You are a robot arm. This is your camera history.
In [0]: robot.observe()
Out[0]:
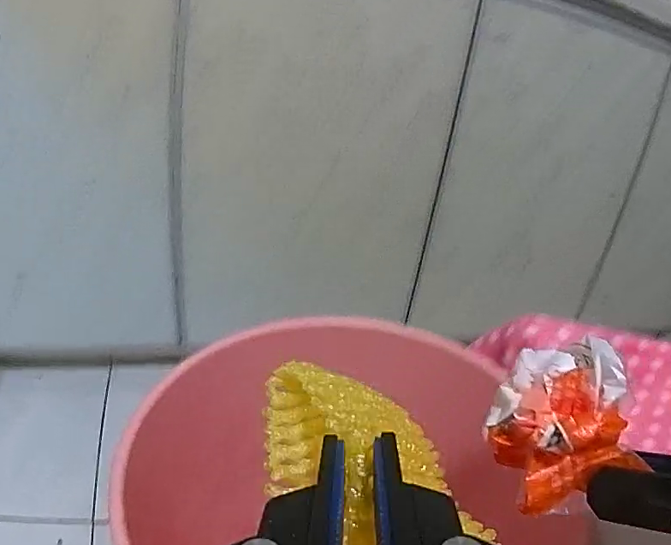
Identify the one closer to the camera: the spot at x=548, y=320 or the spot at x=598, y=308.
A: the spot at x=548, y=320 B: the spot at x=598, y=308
A
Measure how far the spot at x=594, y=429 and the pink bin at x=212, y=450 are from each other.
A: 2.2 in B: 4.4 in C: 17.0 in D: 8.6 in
D
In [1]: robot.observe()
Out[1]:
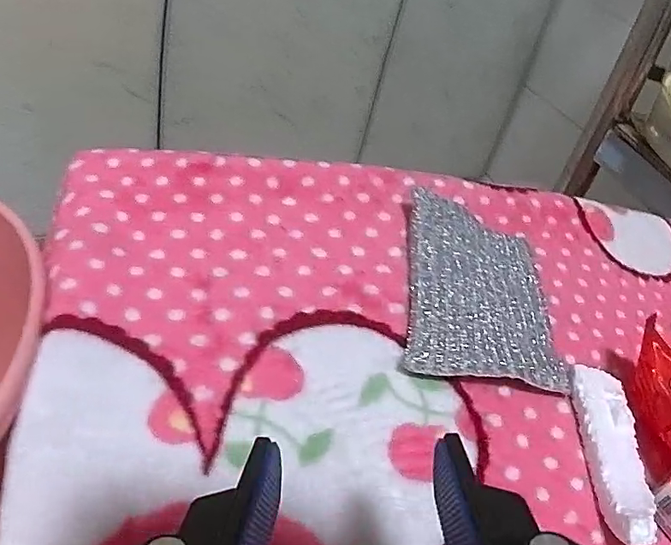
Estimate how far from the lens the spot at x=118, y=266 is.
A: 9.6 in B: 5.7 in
A
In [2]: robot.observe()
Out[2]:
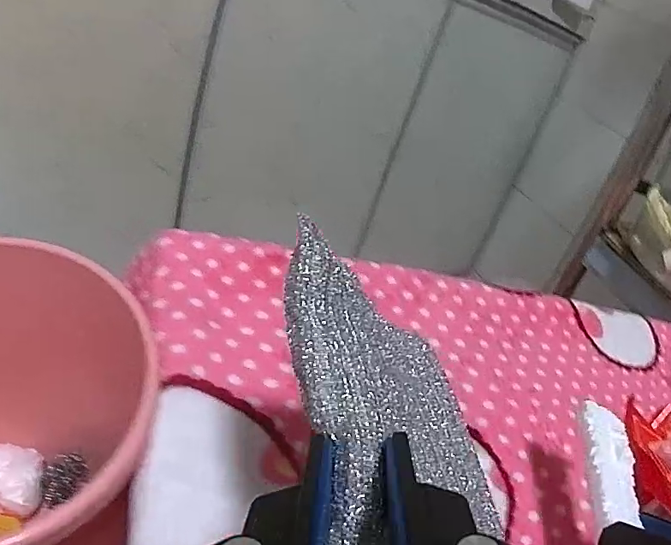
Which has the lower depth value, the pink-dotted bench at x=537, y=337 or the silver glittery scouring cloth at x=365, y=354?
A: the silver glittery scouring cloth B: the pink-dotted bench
A
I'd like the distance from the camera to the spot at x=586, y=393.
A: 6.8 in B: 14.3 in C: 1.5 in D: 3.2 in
B
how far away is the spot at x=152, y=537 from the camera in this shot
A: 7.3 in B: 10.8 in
A
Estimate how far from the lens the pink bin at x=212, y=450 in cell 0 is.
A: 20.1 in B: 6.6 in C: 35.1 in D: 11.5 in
D
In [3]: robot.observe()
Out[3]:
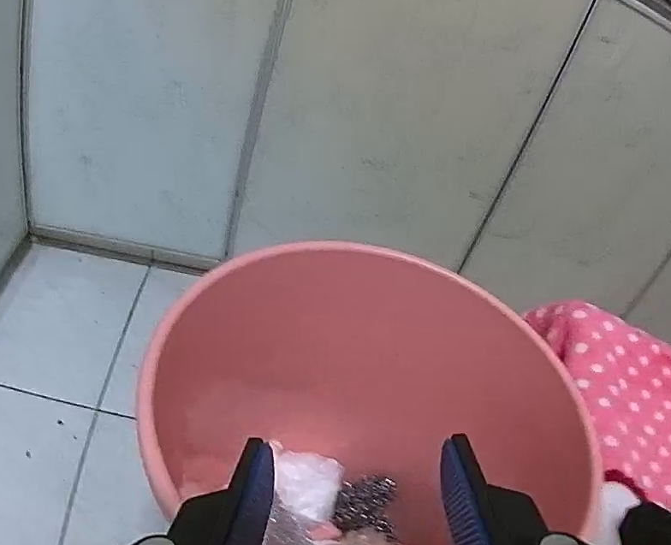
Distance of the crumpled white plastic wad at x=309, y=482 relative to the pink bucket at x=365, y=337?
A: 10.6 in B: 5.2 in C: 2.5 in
B
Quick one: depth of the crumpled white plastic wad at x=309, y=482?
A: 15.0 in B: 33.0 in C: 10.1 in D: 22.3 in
A
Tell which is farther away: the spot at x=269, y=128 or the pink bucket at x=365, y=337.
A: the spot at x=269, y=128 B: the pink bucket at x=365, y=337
A
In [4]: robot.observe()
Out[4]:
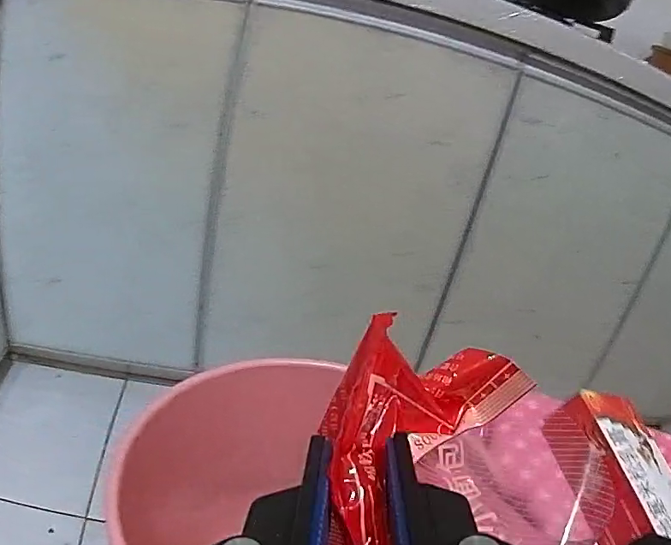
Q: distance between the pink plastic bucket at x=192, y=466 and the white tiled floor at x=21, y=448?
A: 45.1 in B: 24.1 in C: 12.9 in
B
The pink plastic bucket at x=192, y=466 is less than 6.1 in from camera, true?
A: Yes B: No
B
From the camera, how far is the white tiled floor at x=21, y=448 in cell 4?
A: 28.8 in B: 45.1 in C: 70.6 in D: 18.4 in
A
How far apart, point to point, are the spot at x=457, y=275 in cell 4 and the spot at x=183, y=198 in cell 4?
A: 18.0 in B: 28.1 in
A
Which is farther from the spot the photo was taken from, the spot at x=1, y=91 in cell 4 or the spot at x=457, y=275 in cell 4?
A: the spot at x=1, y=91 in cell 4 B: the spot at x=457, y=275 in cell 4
B
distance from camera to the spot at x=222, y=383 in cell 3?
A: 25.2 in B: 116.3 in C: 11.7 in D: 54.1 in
C
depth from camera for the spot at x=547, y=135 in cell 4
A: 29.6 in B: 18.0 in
A
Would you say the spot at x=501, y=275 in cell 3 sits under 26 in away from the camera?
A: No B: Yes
A
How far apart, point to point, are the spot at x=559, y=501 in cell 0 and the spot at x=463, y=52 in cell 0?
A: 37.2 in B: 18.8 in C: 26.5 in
C
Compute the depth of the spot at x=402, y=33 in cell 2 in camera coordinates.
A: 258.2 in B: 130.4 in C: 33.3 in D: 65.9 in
C
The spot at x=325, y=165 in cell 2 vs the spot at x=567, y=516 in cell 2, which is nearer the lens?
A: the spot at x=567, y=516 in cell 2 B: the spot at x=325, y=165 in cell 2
A
